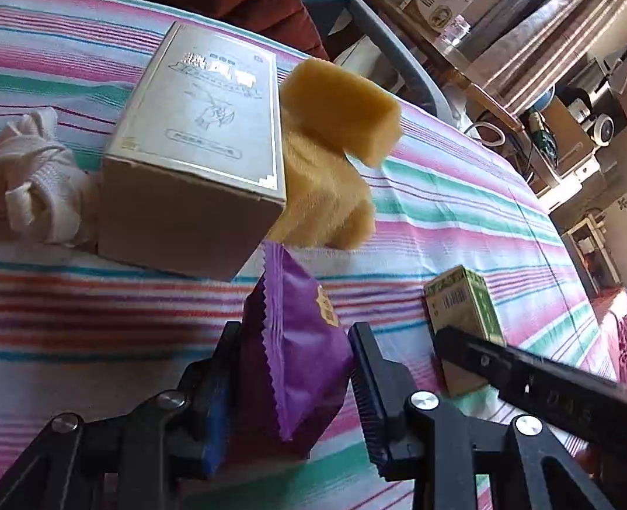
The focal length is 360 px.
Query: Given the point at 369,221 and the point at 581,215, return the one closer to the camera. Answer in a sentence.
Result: Between the point at 581,215 and the point at 369,221, the nearer to the camera turns out to be the point at 369,221.
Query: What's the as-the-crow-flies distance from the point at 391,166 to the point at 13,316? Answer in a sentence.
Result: Measured in 3D, the distance from the point at 391,166 to the point at 13,316 is 26.2 centimetres.
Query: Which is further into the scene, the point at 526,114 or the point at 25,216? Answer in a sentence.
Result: Between the point at 526,114 and the point at 25,216, the object deeper in the scene is the point at 526,114.
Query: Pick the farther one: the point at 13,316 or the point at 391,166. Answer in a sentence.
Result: In terms of distance to the camera, between the point at 13,316 and the point at 391,166 the larger belongs to the point at 391,166.
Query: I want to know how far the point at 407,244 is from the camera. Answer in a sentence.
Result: In camera coordinates, the point at 407,244 has a depth of 22.8 centimetres.
